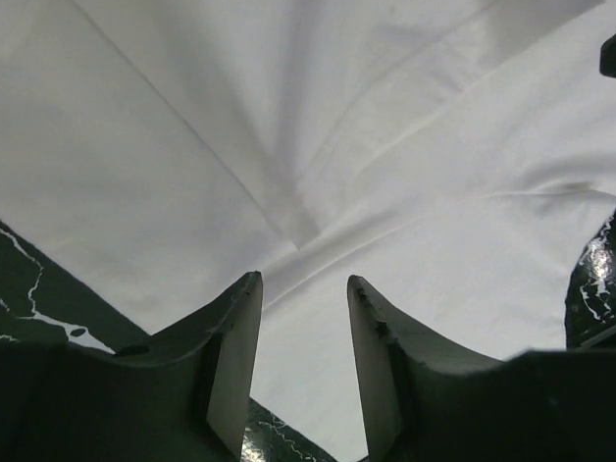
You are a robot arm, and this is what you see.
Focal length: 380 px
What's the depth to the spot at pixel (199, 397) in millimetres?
I'd say 65 mm.
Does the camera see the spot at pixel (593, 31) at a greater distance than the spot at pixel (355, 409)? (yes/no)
no
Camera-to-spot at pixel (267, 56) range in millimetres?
Around 152 mm.
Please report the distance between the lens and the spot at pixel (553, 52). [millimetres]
Roughly 180 mm.
